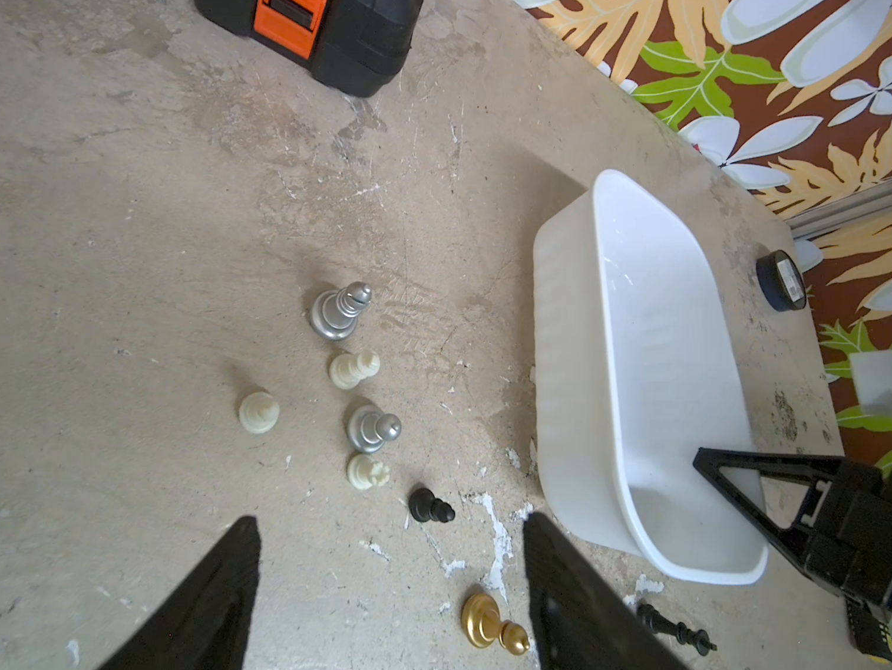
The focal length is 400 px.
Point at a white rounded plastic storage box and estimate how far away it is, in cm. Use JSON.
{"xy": [638, 391], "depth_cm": 33.8}
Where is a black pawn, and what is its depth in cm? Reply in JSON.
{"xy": [426, 506], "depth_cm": 23.0}
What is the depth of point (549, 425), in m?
0.258
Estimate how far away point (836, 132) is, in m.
0.563
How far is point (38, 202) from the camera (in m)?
0.189
